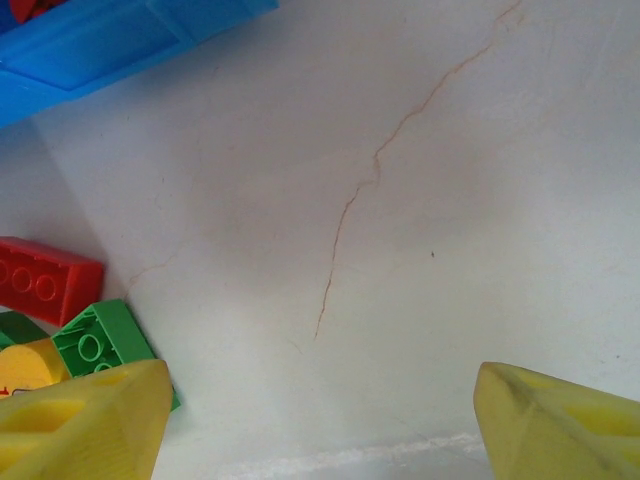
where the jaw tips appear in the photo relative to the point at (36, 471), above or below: Above.
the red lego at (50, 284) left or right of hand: Left.
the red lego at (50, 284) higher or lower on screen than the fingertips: Higher.
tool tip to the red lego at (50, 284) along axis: 0.09 m.
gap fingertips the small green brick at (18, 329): 0.20 m.
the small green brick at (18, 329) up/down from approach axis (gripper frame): 0.07 m down.
